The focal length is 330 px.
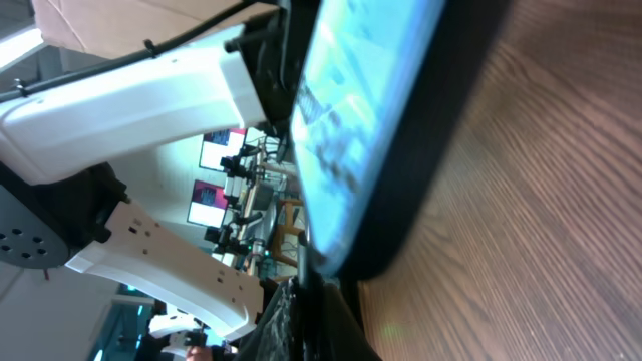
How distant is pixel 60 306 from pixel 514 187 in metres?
4.645

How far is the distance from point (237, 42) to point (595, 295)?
0.257m

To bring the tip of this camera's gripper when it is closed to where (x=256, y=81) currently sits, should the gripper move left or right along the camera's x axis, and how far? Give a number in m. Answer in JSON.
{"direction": "left", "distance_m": 0.037}

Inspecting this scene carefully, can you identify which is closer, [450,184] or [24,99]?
[24,99]

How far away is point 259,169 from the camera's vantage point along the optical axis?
2.926 m

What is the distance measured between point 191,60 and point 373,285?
36.9 centimetres

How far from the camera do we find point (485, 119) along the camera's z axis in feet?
1.020

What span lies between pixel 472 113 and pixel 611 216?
0.537ft

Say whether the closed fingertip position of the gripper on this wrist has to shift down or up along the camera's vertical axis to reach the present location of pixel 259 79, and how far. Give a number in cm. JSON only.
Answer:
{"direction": "up", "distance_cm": 9.4}

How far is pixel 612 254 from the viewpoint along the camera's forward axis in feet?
0.614

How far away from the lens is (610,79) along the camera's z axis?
209 mm

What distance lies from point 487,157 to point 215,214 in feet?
12.061

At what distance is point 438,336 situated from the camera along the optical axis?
0.307 meters

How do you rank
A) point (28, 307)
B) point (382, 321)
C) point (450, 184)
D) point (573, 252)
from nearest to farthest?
1. point (573, 252)
2. point (450, 184)
3. point (382, 321)
4. point (28, 307)

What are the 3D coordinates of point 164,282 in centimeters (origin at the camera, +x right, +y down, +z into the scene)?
(-15.7, 10.5, 32.9)

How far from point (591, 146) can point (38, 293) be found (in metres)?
4.803

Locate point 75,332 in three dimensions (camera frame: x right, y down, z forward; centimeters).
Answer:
(-258.0, 163.1, 342.8)

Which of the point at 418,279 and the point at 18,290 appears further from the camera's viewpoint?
the point at 18,290

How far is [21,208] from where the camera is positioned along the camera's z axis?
0.233 metres

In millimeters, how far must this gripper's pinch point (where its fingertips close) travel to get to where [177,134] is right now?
171

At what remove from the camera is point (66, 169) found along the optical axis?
232 millimetres

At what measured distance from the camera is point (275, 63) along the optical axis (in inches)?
7.52

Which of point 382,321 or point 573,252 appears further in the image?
point 382,321

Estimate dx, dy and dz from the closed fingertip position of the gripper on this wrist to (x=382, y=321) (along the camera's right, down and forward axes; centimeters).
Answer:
(8.1, 14.4, 31.2)

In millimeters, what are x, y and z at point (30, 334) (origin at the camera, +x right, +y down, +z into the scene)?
(-2908, 1570, 3268)

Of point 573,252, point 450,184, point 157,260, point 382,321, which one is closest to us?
point 573,252

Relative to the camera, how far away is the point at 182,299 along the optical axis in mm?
346
